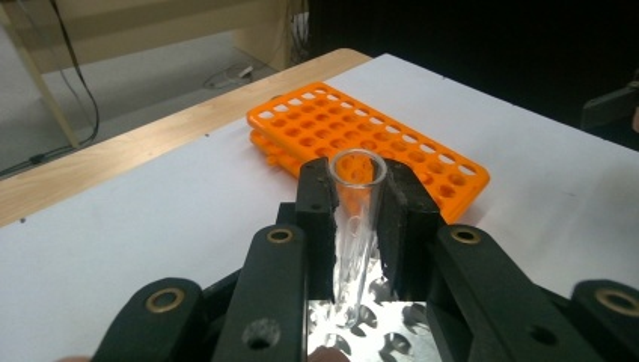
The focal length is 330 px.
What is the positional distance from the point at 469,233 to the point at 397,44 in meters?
1.202

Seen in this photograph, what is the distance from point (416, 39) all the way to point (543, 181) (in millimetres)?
830

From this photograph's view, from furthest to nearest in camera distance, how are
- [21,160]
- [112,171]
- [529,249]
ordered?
1. [21,160]
2. [112,171]
3. [529,249]

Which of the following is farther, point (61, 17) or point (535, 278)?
point (61, 17)

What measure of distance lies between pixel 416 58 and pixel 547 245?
3.095 ft

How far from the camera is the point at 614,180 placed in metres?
0.394

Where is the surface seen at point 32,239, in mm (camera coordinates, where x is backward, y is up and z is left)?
(-289, -52, 256)

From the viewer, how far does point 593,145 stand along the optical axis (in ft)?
1.460

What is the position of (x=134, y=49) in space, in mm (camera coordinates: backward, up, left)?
(-1332, 542, 757)

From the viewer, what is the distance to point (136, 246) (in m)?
0.291

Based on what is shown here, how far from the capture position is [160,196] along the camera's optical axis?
13.22 inches

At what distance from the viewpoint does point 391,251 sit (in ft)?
0.288

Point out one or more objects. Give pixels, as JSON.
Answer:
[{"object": "silver metal rack", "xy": [392, 332]}, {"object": "clear glass test tube", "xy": [354, 219]}]

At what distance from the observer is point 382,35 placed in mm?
1179

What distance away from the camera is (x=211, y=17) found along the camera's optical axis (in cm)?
148.5

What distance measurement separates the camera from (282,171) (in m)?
0.372

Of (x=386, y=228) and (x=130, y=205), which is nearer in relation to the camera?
(x=386, y=228)

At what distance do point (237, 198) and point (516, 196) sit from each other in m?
0.308
